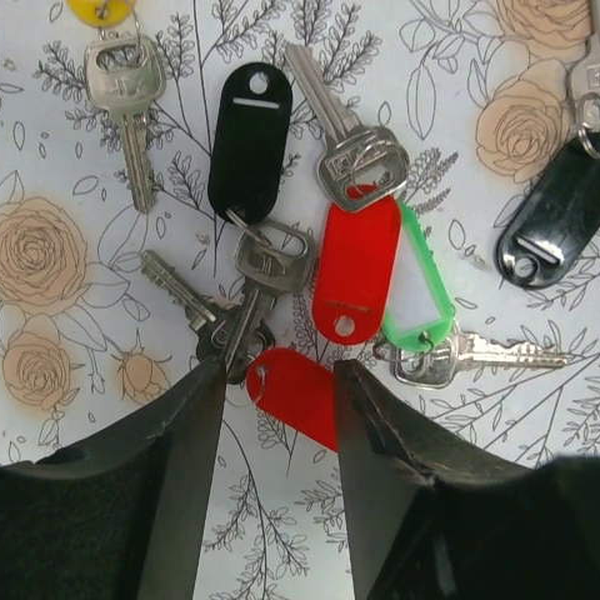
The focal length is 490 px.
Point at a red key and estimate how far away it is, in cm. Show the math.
Pixel: (361, 240)
Opposite edges: (342, 342), (366, 207)
Apparent size = √((366 - 342)² + (342 - 207)²) = 137 px
Physical size ≈ 4.2 cm
Depth = focal length × physical size / apparent size = 490 × 4.2 / 137 = 15.0 cm
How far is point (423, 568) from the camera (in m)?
0.060
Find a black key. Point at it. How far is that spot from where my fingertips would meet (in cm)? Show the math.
Where the fingertips would meet: pixel (275, 367), depth ≈ 14.9 cm
Black key: pixel (253, 124), depth ≈ 14.6 cm
Ahead = object depth - fingertip depth = 14.6 - 14.9 = -0.3 cm
Right of the fingertips ≈ -0.7 cm
Down from the fingertips ≈ -7.3 cm
Straight-line distance = √(ahead² + right² + down²) = √((-0.3)² + (-0.7)² + (-7.3)²) = 7.3 cm
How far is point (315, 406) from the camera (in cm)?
15.6
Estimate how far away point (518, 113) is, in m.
0.140
